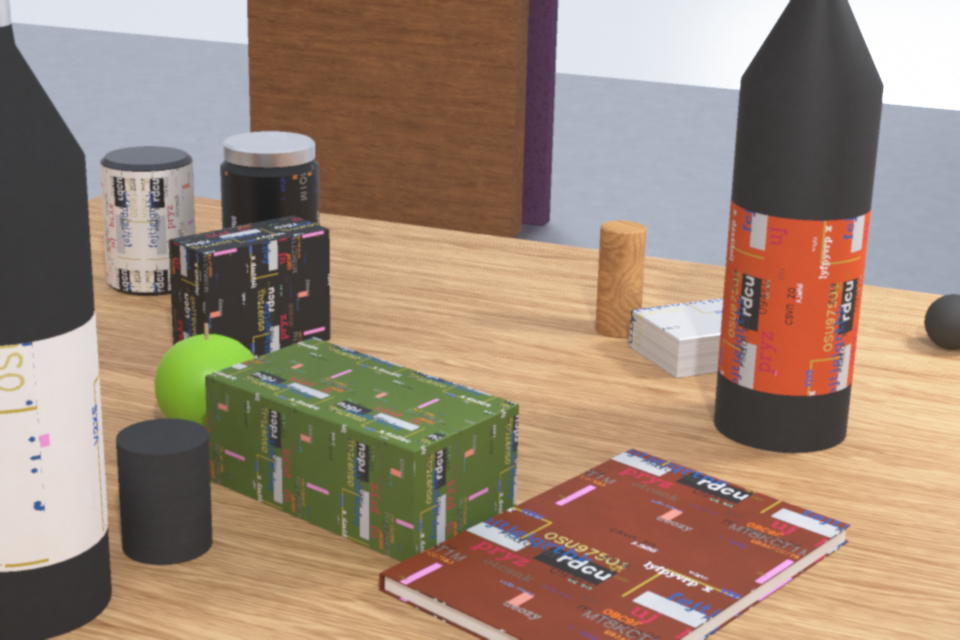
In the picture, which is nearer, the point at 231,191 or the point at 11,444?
the point at 11,444

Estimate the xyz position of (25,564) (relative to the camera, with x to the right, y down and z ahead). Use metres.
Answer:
(-0.219, 0.118, 0.749)

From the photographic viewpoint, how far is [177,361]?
97.9 cm

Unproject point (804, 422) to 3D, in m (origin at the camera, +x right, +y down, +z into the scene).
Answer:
(0.208, 0.066, 0.995)

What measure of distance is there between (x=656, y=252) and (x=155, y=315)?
2.511 m

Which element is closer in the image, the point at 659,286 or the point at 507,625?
the point at 507,625

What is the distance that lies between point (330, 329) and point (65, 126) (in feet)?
1.541

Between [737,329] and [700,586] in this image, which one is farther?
[737,329]

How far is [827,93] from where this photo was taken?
3.036 feet

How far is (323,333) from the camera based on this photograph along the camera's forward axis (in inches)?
46.27

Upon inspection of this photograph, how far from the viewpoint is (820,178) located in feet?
3.091

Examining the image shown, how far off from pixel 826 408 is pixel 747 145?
177mm

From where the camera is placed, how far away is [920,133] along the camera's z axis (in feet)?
16.328

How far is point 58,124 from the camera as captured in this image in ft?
2.356

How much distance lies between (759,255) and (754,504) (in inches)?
6.39

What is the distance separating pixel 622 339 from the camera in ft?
3.935

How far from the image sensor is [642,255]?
1.187 metres
